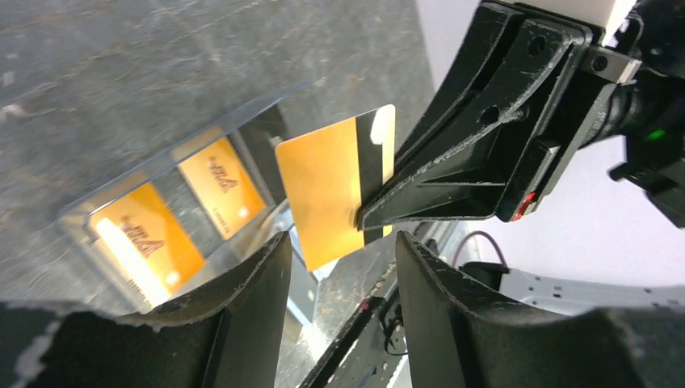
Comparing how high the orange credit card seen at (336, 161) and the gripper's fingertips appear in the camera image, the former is higher.
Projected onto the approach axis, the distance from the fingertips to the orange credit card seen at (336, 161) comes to 2.6 centimeters.
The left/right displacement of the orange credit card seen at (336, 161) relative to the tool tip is 0.3 centimeters left.
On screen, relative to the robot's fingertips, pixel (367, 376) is lower.
